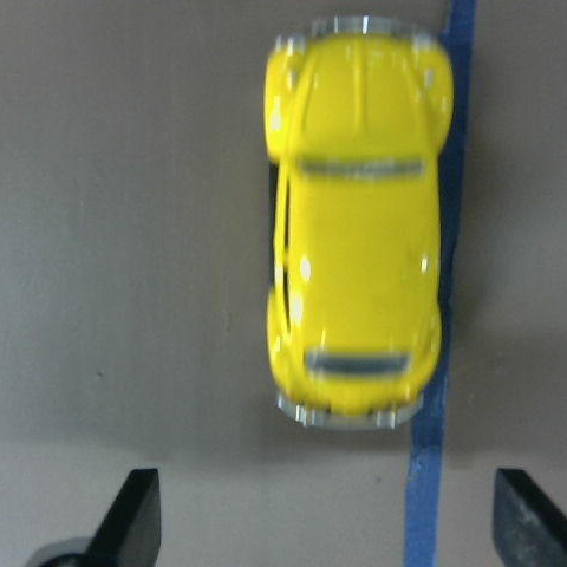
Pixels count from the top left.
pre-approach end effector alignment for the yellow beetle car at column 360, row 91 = right: 1cm; up: 11cm
